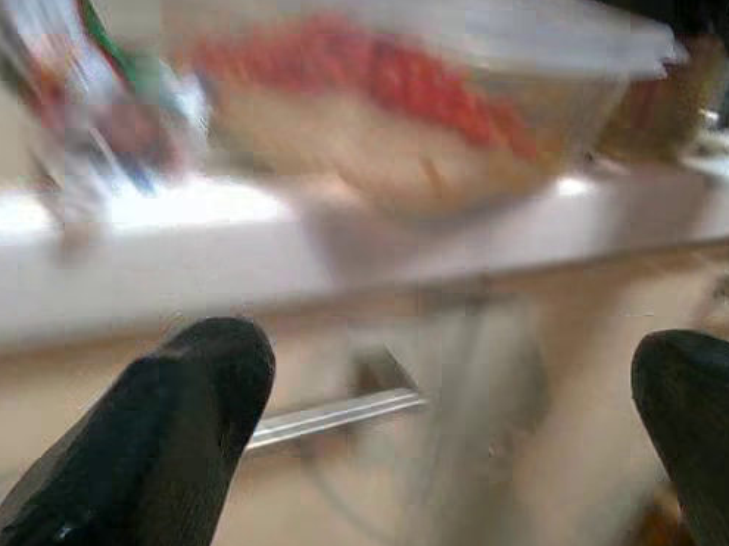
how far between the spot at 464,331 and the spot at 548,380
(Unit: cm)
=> 9.3 centimeters.
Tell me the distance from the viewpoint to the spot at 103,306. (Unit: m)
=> 0.175 meters.
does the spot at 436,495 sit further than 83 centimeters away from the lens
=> No.
